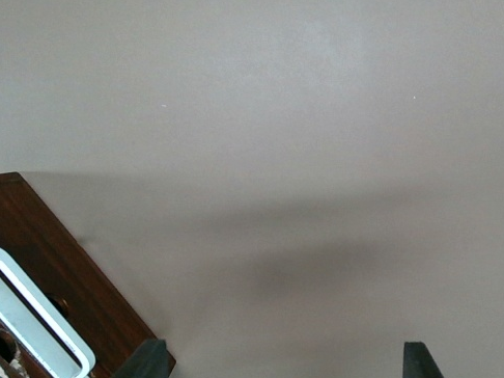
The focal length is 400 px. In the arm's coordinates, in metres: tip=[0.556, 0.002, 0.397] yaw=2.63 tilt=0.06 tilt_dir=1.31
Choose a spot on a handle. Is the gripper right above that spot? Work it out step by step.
Handle: pixel (34, 314)
Where the gripper would land: (297, 173)
Error right in the image ≈ -0.276 m
Error up in the image ≈ -0.119 m
Image right, in the arm's axes = (cos(yaw), sin(yaw)) = (cos(2.63), sin(2.63)) = (-0.872, 0.490)
Image up, in the arm's axes = (-sin(yaw), cos(yaw)) = (-0.490, -0.872)
Move = error right × image right + error up × image up = -0.276 × (-0.872, 0.490) + (-0.119) × (-0.490, -0.872) = (0.299, -0.031) m
Goal = tip + move = (0.556, 0.002) + (0.299, -0.031) = (0.855, -0.029) m
Length of the move = √(0.299² + (-0.031)²) = 0.301 m
Lined up (within 0.02 m)? 0.301 ≥ 0.02, so no
